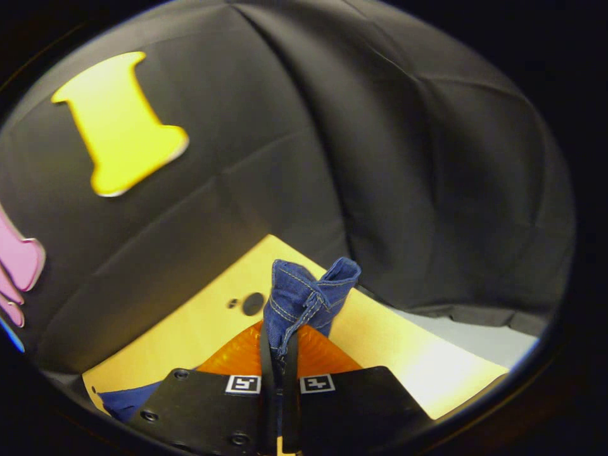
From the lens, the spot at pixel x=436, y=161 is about 14.4 inches away.
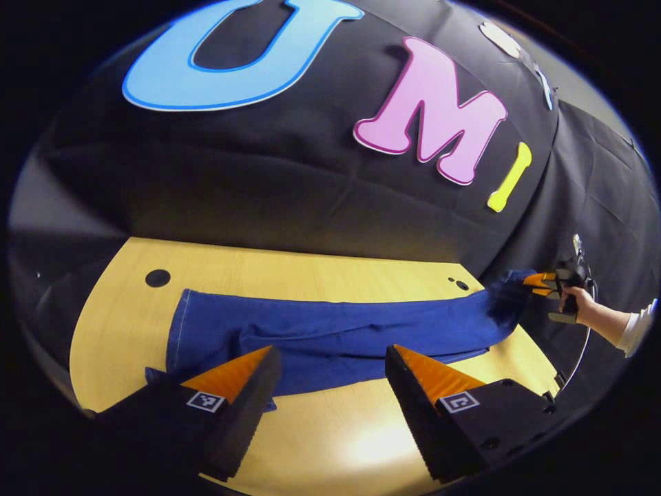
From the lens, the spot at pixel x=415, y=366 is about 4.1 inches away.
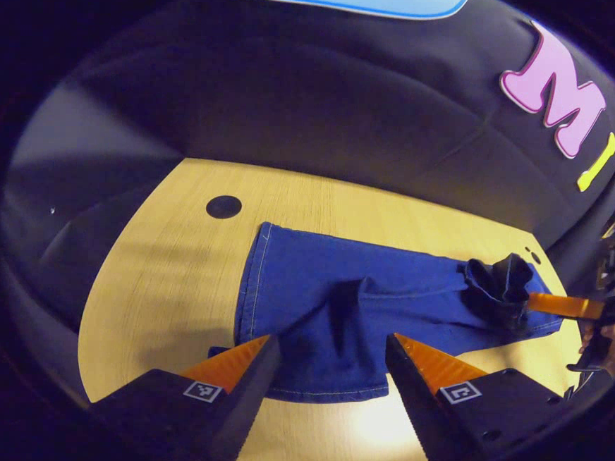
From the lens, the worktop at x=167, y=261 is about 9.4 inches away.
